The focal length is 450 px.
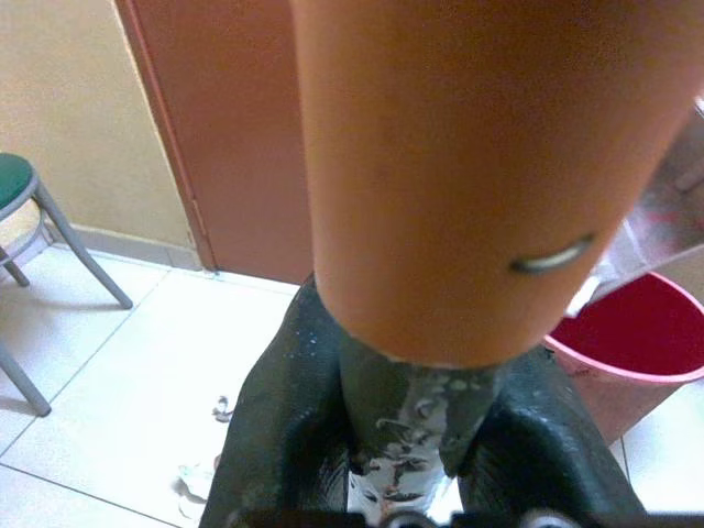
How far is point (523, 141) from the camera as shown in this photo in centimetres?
4.2

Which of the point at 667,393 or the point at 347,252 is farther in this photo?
the point at 667,393

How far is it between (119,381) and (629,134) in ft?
3.673

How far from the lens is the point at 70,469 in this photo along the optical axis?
0.840m

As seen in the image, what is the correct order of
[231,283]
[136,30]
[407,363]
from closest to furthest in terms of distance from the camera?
[407,363] → [136,30] → [231,283]

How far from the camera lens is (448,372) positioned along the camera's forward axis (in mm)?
62

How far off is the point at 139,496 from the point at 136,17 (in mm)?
887

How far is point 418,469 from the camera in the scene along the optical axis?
0.068 metres

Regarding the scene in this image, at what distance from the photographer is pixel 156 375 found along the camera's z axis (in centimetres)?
98.6

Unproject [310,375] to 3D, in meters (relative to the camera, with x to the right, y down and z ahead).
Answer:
(-0.006, 0.016, 0.063)

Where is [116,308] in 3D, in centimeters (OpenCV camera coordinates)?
(-61.9, 11.8, 114.4)

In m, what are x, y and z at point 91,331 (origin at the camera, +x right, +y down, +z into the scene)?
(-0.649, 0.169, 1.089)

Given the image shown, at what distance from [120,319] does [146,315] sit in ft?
0.208

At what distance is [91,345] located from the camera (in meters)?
1.056

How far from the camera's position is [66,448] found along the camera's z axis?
87.0cm

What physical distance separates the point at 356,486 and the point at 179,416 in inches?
37.35

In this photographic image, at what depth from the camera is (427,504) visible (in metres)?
0.079

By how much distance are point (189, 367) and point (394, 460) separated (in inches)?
40.45

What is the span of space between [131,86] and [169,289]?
20.19 inches

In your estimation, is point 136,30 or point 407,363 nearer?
point 407,363

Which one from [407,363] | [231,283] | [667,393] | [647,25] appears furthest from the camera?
[231,283]

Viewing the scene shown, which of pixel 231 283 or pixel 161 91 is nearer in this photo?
pixel 161 91

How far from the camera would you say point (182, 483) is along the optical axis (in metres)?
0.814
